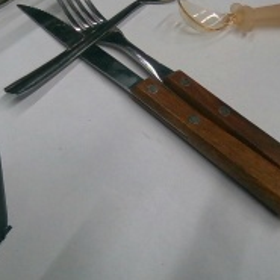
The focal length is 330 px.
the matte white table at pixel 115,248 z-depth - 0.127 metres
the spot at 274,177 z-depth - 0.143 metres
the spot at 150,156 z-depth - 0.157 metres
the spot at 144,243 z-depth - 0.131 metres
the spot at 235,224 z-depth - 0.141 metres
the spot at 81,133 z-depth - 0.159 metres
